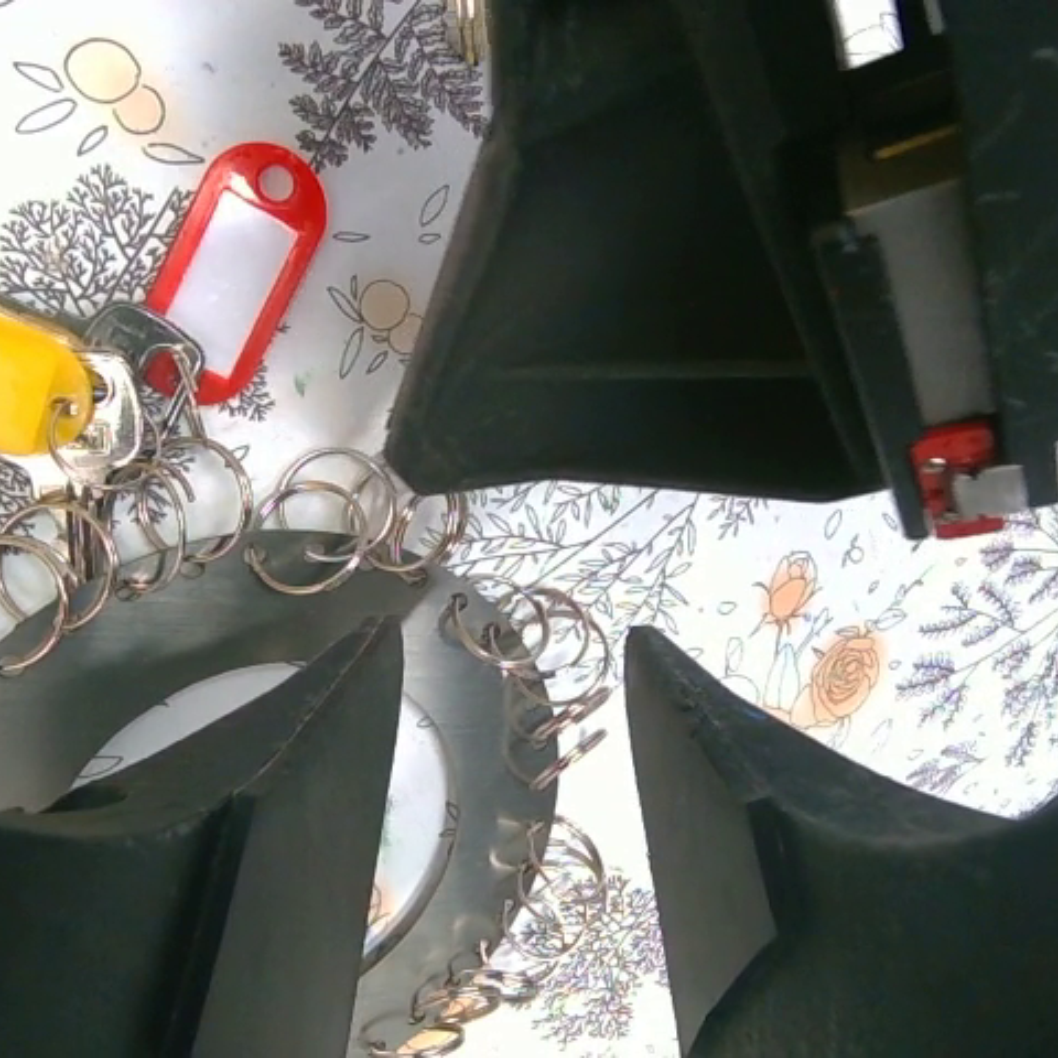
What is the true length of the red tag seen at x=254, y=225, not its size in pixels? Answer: Around 0.038 metres.
